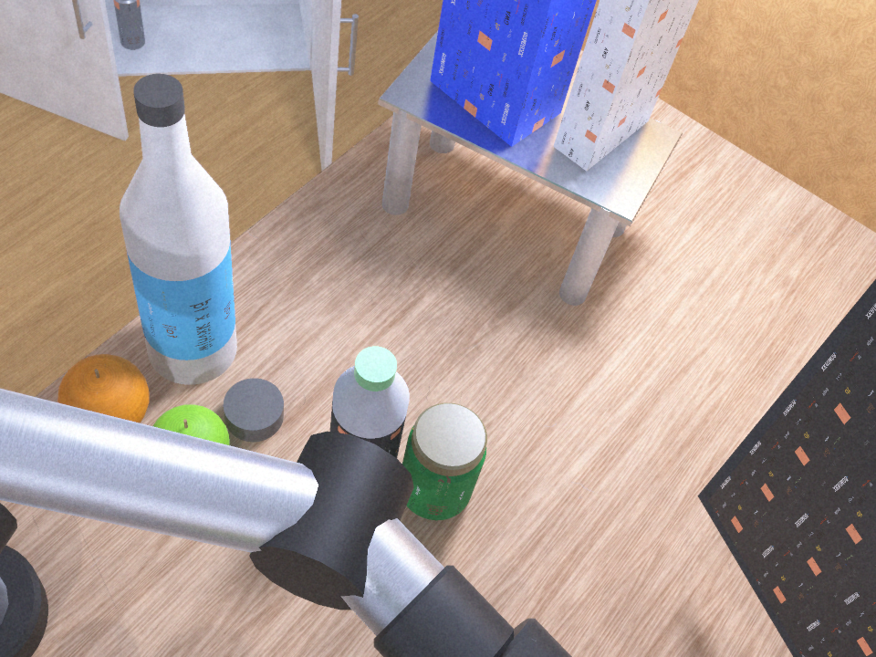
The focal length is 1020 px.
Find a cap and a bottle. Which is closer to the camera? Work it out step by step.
Cap: at (254, 410), depth: about 83.7 cm
Bottle: at (371, 400), depth: about 73.7 cm
Compare the depths: 73.7 < 83.7
Answer: bottle
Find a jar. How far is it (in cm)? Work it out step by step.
Position in the image: (444, 460)
Opposite edges: (405, 452), (480, 471)
Size in the image = sqrt((480 - 405)^2 + (471 - 452)^2) = 77 px
True size: about 5.8 cm
Distance from the camera = focal length * true size / size in the image = 1020 * 5.8 / 77 = 76.8 cm
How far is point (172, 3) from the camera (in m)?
2.352
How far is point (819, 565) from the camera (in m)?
0.659
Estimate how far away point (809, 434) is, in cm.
63.2
